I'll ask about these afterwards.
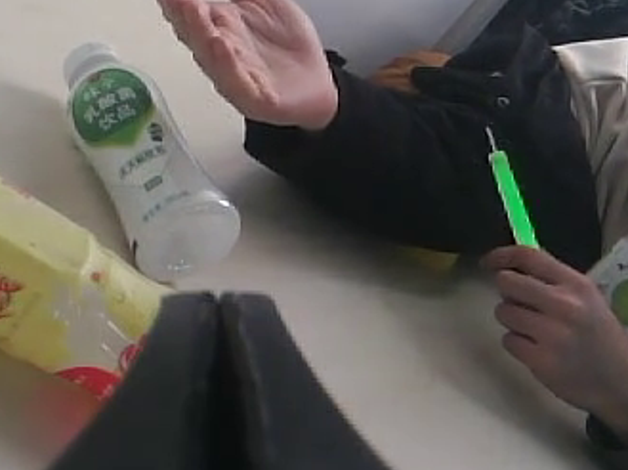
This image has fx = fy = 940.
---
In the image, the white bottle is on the left.
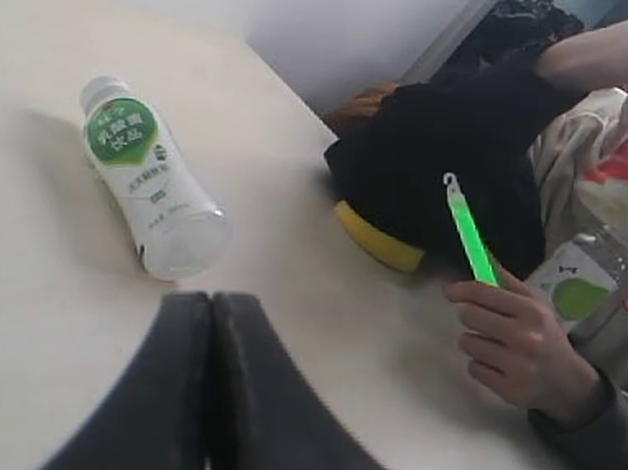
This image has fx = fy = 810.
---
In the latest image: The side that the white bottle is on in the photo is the left.
